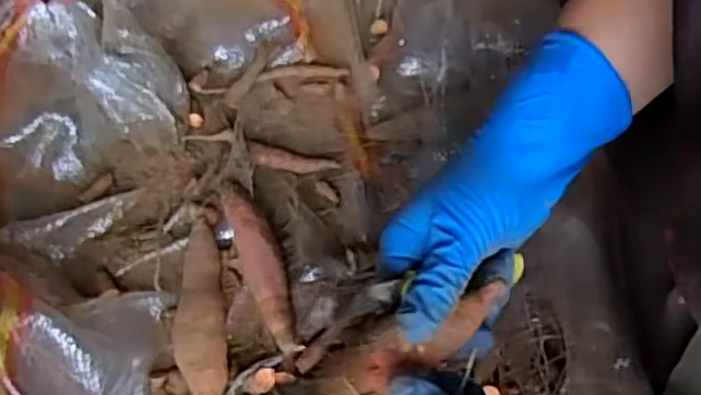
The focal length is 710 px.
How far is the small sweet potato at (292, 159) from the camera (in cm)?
49.9
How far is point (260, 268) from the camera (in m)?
0.451
